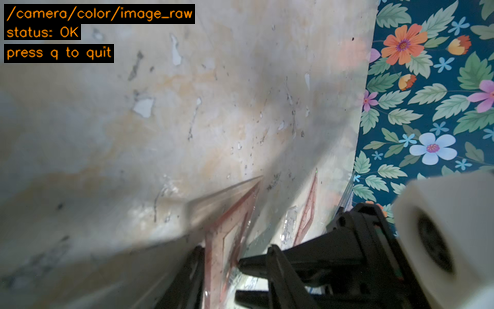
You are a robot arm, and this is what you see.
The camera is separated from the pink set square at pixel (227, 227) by 4 inches.
